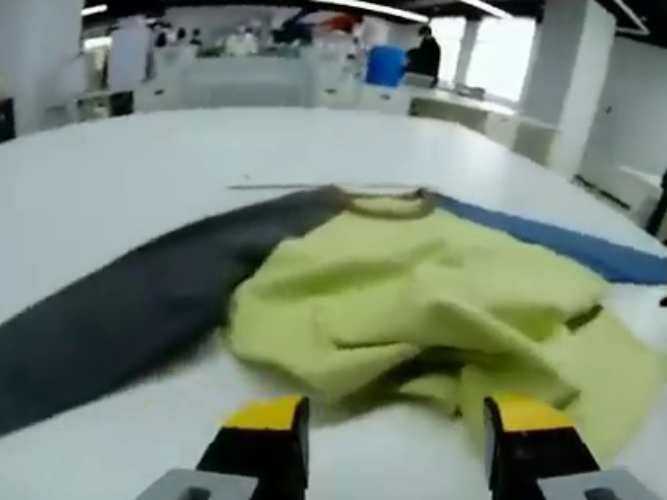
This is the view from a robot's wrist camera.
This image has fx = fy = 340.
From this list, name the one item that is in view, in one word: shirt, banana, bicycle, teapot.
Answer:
Shirt
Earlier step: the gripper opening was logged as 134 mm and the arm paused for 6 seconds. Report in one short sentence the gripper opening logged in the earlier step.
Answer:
The gripper opening was logged as 134 mm.
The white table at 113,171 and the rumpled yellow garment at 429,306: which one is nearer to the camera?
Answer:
the rumpled yellow garment
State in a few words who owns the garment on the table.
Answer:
Can't tell from the photo.
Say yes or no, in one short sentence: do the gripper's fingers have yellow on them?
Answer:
Yes, the gripper's fingers have yellow parts.
